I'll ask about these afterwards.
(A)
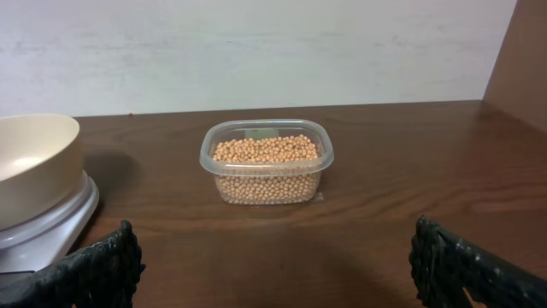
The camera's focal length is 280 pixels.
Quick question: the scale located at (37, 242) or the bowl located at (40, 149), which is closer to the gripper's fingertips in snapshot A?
scale
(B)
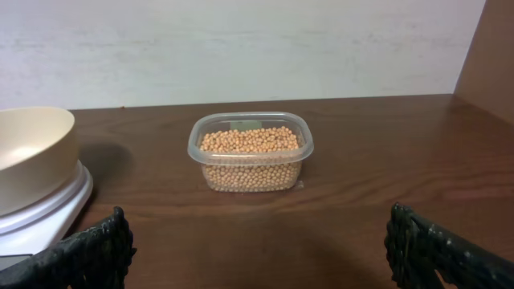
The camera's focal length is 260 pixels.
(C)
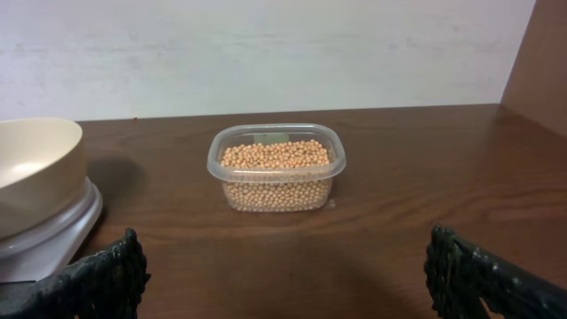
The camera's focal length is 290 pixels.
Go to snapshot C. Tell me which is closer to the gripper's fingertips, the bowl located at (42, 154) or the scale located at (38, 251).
scale
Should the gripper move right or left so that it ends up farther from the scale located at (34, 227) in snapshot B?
right
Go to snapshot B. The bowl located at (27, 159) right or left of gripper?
left
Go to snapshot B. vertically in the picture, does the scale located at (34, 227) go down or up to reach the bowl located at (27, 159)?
up
